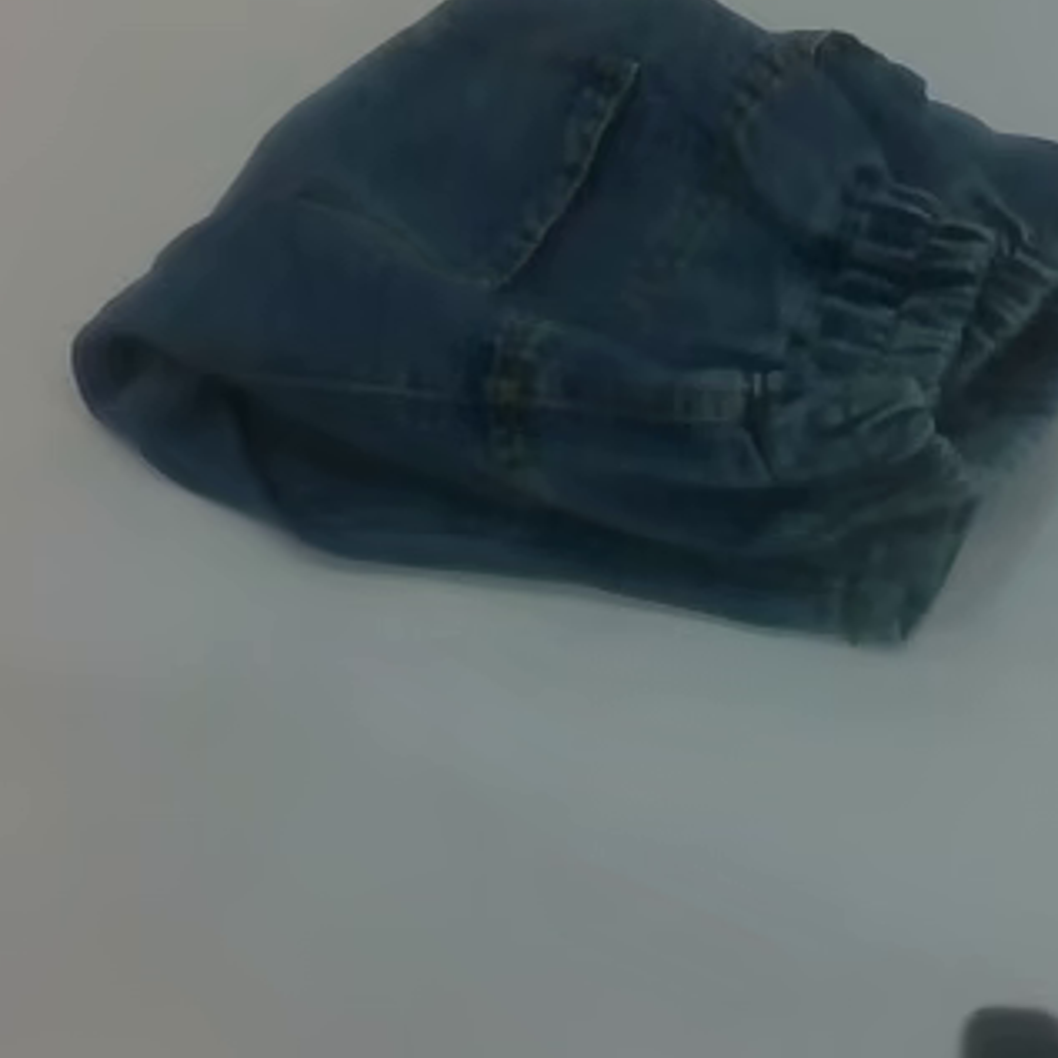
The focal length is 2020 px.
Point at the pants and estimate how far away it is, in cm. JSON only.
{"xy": [545, 322], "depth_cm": 56.1}
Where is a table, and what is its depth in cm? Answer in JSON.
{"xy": [382, 956], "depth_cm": 50.3}
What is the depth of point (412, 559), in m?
0.575
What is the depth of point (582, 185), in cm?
61.1
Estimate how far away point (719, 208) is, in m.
0.594
